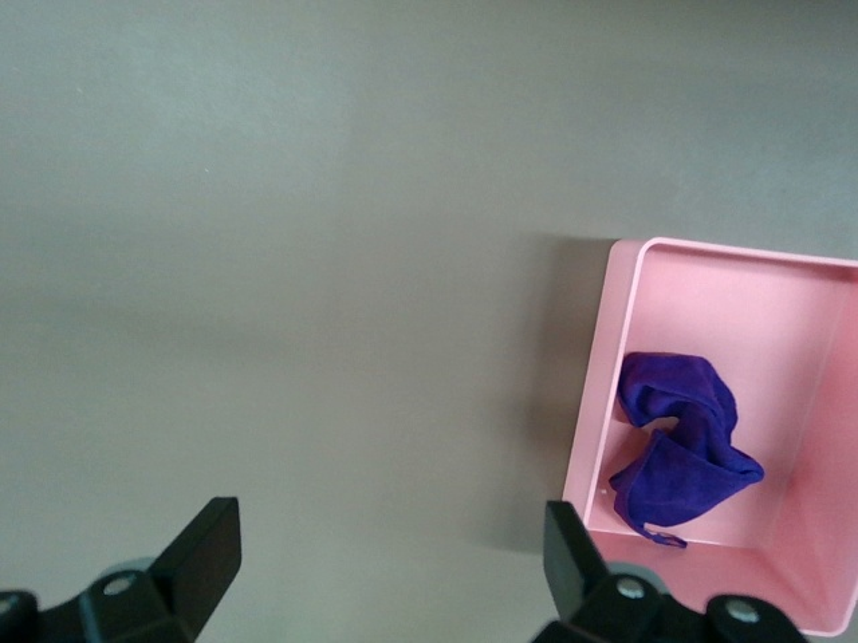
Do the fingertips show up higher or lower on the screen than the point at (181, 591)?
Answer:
higher
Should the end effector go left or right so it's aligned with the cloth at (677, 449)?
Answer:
right
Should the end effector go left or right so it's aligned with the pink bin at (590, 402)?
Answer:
right
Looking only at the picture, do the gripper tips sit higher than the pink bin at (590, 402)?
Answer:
no
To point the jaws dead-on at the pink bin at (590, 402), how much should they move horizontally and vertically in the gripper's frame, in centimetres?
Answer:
right 15.9 cm, down 4.9 cm
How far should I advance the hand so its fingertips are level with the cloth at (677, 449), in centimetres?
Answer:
29.2 cm
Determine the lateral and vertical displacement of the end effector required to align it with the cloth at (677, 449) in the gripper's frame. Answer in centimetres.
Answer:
right 23.5 cm, down 8.9 cm
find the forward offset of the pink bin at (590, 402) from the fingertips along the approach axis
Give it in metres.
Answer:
0.307 m
